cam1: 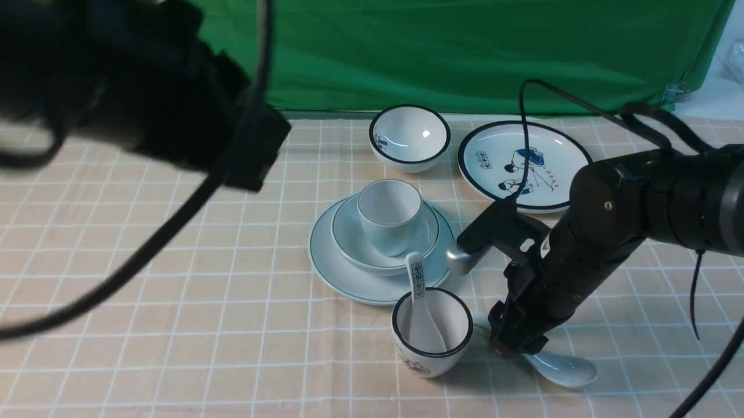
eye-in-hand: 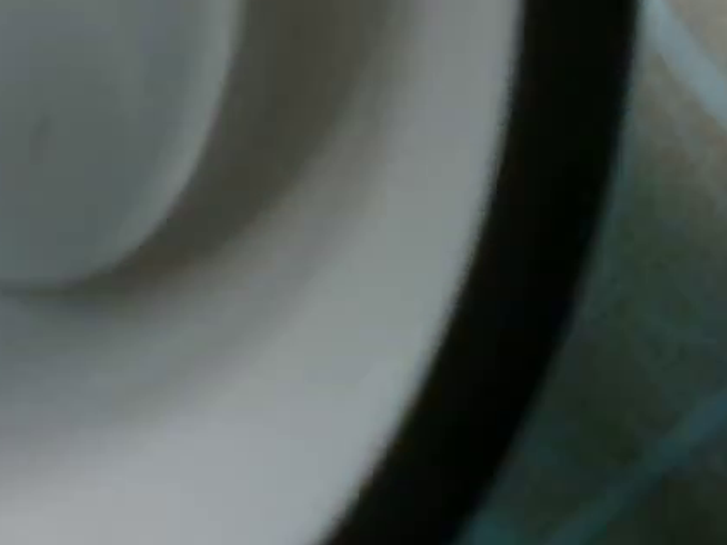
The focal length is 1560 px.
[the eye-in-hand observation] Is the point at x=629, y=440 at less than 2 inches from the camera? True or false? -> false
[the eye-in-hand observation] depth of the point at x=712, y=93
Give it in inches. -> 5.2 inches
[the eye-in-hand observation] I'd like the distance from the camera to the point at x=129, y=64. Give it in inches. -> 4.9 inches
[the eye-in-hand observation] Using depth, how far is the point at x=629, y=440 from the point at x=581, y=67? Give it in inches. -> 3.2 inches
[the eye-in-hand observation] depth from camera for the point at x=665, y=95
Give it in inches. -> 5.2 inches
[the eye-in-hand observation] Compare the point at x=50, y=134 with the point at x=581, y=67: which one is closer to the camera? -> the point at x=581, y=67
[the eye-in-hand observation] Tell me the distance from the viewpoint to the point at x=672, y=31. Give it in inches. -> 5.2 inches
